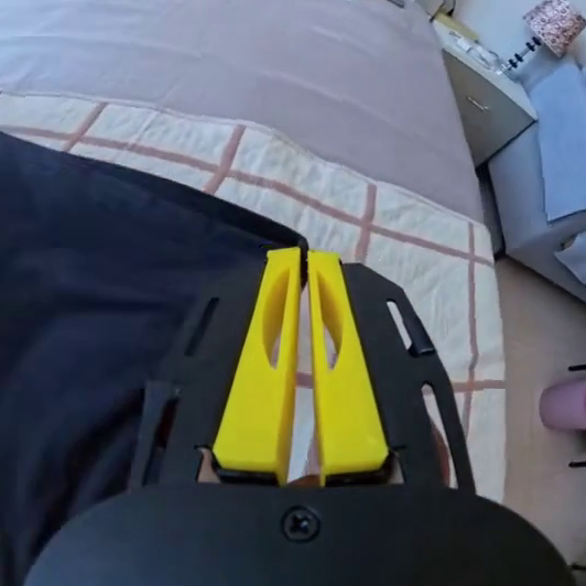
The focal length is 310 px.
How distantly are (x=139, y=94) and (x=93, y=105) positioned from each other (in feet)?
0.20

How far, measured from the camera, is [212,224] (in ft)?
0.92

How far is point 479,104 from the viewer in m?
1.00

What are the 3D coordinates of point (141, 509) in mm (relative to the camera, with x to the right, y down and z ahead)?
(-29, 40, 45)

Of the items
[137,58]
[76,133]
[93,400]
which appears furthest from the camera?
[137,58]

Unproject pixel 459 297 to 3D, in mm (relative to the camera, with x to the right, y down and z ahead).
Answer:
(211, 6, 355)

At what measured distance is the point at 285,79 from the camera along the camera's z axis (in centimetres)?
39.3

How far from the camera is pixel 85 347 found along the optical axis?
0.707ft

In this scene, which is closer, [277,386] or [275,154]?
[277,386]

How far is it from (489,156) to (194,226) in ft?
5.12

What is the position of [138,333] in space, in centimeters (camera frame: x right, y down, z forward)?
(-12.6, 3.3, 23.3)

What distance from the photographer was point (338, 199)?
1.123ft

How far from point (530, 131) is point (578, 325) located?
1187 millimetres

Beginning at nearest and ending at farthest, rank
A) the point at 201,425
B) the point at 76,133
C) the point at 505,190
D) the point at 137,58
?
the point at 201,425
the point at 76,133
the point at 137,58
the point at 505,190

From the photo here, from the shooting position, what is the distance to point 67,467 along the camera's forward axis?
18.0cm

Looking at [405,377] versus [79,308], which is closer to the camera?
[405,377]

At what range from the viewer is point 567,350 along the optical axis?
124.6 cm

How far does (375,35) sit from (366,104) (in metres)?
0.34

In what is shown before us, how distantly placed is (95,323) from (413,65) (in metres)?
0.77

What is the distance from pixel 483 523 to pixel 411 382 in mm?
38

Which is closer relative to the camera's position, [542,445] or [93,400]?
[93,400]

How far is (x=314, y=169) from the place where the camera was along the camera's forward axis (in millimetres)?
346

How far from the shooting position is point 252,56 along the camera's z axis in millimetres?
395
